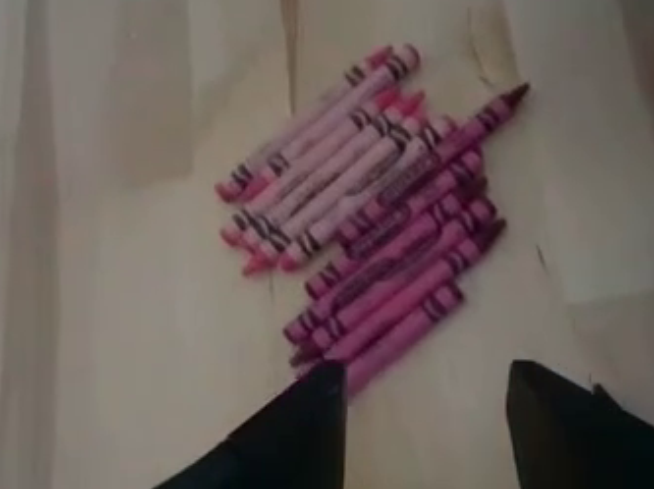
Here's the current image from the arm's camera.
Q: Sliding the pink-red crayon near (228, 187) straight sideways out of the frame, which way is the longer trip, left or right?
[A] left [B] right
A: [B] right
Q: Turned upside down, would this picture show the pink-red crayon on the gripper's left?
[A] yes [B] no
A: [B] no
